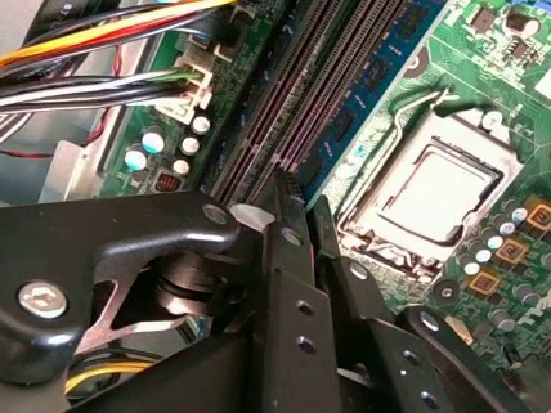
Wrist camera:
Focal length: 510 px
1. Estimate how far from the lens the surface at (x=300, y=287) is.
approx. 10.3 cm
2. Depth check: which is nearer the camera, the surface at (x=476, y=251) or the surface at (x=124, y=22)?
the surface at (x=124, y=22)
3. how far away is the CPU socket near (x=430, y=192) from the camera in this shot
approx. 20.1 cm
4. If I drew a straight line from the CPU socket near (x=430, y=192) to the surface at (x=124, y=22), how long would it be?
approx. 12.9 cm
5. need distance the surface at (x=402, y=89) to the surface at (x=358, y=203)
approx. 4.6 cm
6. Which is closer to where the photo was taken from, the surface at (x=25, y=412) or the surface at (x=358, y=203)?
the surface at (x=25, y=412)
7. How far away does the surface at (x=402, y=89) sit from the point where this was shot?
approx. 18.7 cm
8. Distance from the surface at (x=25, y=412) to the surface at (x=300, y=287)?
approx. 5.5 cm
